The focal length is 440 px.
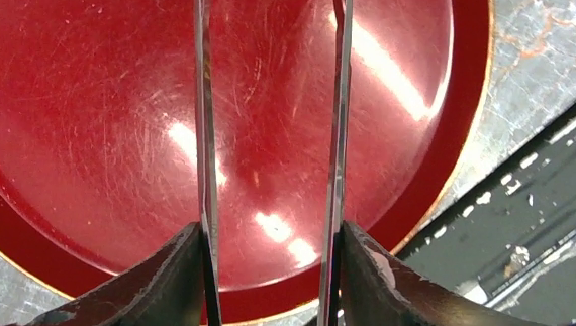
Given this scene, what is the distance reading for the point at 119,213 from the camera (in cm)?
25.6

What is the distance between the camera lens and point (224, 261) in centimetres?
26.5

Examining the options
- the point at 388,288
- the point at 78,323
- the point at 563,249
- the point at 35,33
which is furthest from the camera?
the point at 563,249

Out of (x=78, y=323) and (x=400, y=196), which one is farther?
(x=400, y=196)

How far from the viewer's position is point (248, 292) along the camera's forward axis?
266 mm

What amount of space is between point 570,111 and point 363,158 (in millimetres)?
125

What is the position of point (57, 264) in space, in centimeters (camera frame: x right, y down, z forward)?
(-13.5, 6.0, 24.9)

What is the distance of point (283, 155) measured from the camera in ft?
0.83

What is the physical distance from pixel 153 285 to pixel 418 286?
2.21 inches

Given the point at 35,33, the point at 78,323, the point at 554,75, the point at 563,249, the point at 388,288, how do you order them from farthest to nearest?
the point at 563,249
the point at 554,75
the point at 35,33
the point at 388,288
the point at 78,323

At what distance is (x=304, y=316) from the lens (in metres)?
0.28

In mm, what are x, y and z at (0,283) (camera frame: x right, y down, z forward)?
(-181, 76, 266)

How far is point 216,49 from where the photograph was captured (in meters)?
0.24

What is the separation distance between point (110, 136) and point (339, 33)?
0.457 ft

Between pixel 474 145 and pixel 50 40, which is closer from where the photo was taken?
pixel 50 40

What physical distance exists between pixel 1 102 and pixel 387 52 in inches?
8.46

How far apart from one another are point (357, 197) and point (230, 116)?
0.287ft

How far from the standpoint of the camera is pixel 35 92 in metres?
0.24

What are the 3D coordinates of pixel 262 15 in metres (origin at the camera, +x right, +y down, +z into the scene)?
(-0.014, -0.078, 0.235)

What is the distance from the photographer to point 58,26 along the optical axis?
0.23m

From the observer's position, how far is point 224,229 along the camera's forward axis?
260 mm

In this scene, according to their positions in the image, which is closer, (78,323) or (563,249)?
(78,323)

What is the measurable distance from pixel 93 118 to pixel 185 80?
0.186ft
